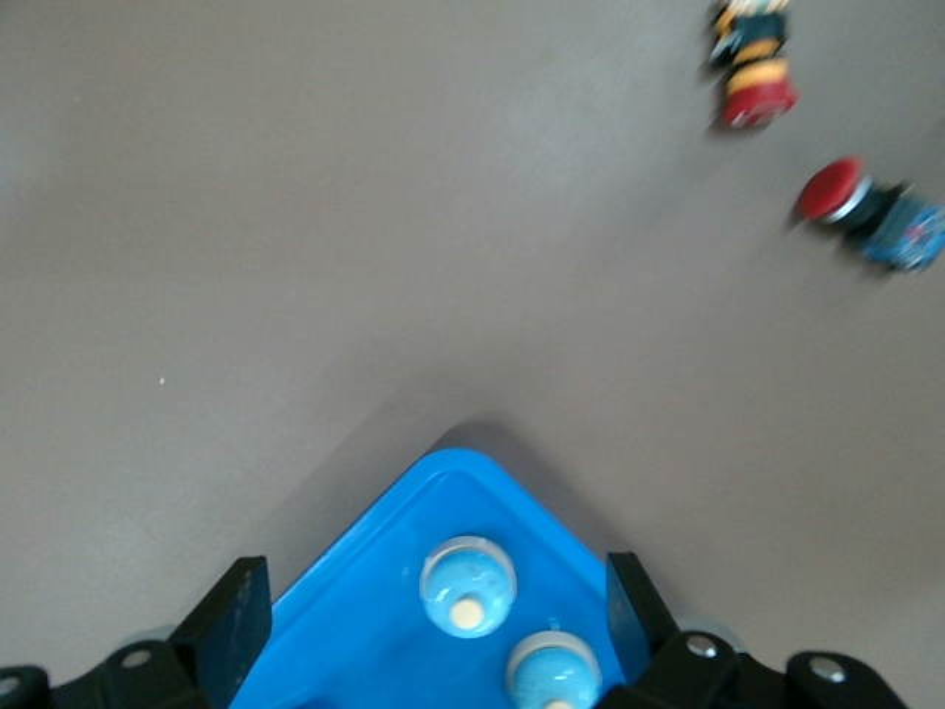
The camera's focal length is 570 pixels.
Is the blue tray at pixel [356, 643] left or right of the robot hand?
=> Left
Suppose you drive the end effector forward by 40 centimeters. Would you still come up short of the blue tray? (Y/N)
=> N
What vertical correction in the tool frame aligns the tool tip with the blue tray? Roughly is fine.
=> 17 centimeters down
